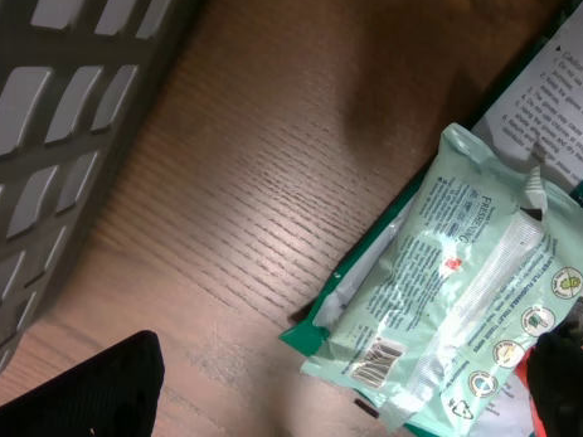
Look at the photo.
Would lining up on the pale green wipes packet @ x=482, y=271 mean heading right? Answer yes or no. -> yes
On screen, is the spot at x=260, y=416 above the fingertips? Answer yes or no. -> no
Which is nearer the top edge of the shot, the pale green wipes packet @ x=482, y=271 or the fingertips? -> the pale green wipes packet @ x=482, y=271
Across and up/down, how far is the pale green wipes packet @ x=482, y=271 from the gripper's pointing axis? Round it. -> right 6 cm, down 2 cm
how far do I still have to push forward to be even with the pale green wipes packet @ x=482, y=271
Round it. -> 7 cm
